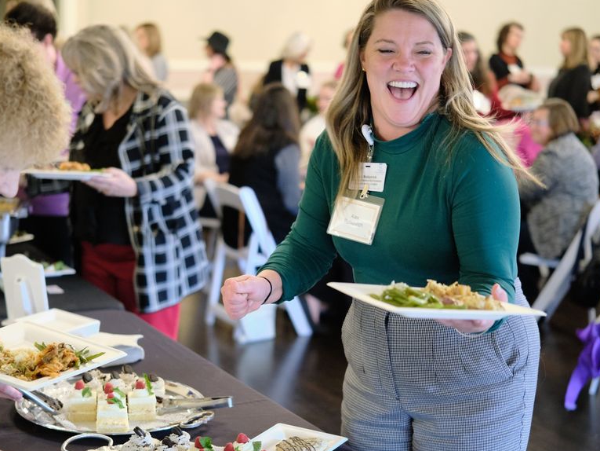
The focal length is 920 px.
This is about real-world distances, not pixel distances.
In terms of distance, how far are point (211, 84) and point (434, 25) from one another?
188 inches

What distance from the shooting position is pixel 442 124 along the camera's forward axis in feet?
5.85

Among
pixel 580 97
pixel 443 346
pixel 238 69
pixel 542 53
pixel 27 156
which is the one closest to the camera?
pixel 27 156

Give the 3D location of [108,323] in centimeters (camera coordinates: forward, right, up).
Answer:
(265, -56, -28)

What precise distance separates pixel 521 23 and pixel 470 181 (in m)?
11.1

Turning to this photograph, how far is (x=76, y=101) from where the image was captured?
3901 millimetres

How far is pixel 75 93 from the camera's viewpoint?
3.92m

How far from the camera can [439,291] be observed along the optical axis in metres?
1.56

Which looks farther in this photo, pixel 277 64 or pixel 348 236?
pixel 277 64

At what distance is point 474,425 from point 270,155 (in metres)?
3.53

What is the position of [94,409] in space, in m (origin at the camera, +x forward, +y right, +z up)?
(1.86, -0.42, -0.38)

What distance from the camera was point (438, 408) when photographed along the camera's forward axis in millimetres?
1733

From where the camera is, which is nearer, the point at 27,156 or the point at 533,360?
the point at 27,156

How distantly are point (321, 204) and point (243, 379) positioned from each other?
247 centimetres

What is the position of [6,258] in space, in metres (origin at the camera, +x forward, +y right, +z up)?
(2.60, -0.84, -0.09)

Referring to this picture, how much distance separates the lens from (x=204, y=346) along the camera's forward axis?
15.9 feet

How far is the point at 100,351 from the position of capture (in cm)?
193

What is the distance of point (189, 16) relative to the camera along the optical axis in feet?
32.0

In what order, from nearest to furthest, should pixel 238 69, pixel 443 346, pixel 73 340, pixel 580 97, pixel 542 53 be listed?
pixel 443 346, pixel 73 340, pixel 580 97, pixel 238 69, pixel 542 53

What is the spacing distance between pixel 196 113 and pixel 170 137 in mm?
3444

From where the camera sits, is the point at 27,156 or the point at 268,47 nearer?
the point at 27,156

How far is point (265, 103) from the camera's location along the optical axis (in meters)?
5.12

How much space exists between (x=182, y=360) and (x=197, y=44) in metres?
7.90
